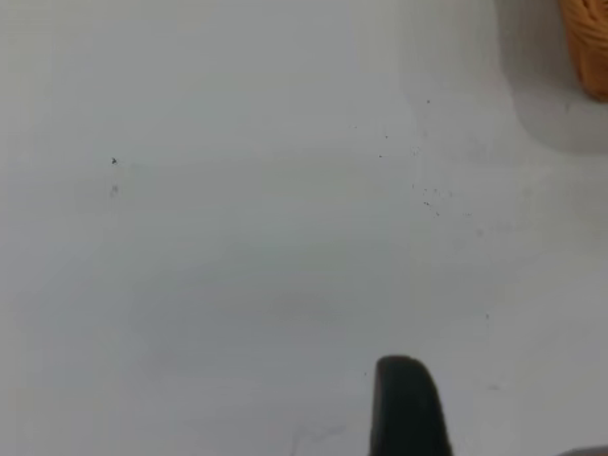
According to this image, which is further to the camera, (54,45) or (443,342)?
(54,45)

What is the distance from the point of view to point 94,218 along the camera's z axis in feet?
1.596

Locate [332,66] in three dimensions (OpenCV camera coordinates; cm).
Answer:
(1.9, -10.6, 53.3)

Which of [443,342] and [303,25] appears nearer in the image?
[443,342]

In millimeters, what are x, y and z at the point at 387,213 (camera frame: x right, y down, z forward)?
(50, -9, 484)

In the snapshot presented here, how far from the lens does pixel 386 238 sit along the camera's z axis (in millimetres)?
476

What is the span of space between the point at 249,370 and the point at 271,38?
23.0 centimetres

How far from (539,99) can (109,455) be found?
333mm

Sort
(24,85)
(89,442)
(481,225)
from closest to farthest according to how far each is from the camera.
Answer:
(89,442)
(481,225)
(24,85)

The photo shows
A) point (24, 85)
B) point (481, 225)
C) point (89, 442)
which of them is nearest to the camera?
point (89, 442)

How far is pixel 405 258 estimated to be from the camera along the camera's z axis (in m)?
0.470

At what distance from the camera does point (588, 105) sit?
1.686 ft

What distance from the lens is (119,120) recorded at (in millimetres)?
518

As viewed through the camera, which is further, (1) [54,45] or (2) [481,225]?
(1) [54,45]

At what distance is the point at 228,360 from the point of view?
44.5 centimetres

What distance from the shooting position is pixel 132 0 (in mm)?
562

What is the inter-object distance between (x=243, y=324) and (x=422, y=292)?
0.335 ft

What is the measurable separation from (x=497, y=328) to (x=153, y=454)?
197 mm

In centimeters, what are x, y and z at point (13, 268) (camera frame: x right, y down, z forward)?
(-17.1, 2.4, 47.3)

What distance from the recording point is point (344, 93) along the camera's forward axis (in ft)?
1.716

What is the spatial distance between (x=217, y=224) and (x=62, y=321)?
10.5 centimetres

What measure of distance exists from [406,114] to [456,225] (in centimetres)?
8.3

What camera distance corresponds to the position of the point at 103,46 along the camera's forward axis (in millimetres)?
545
